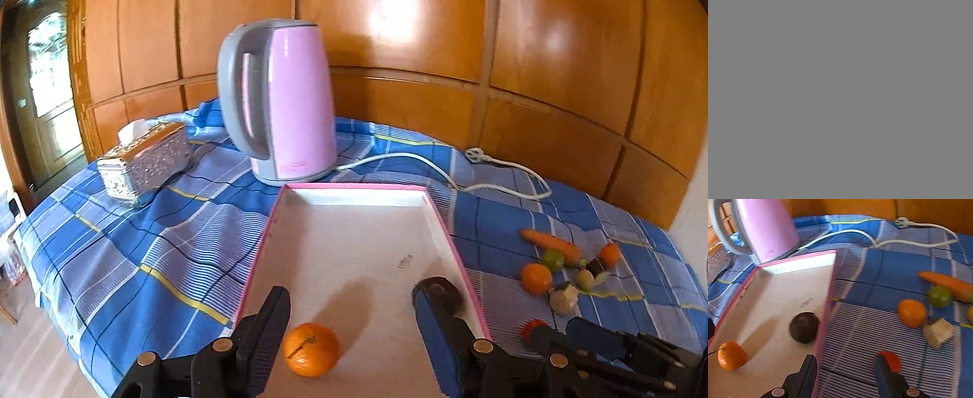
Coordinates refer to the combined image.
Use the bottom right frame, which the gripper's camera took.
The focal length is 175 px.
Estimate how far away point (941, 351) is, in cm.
17.9
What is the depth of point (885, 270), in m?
0.299
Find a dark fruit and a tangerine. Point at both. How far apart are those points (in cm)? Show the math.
Dark fruit: pixel (804, 327), depth ≈ 20.4 cm
Tangerine: pixel (731, 355), depth ≈ 18.5 cm
Difference across the image ≈ 10.5 cm
Depth difference = 20.4 - 18.5 = 1.9 cm
Straight-line distance = sqrt(difference across the image^2 + depth difference^2) = sqrt(10.5^2 + 1.9^2) = 10.7 cm
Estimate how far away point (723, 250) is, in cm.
47.1
